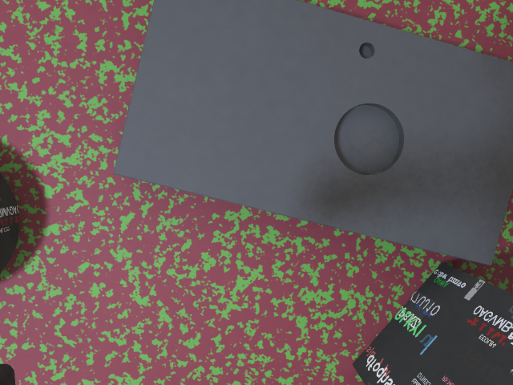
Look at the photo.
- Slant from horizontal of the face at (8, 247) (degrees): 90
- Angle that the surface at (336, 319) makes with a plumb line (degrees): 90
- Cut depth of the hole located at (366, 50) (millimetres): 5
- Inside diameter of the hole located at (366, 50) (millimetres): 8
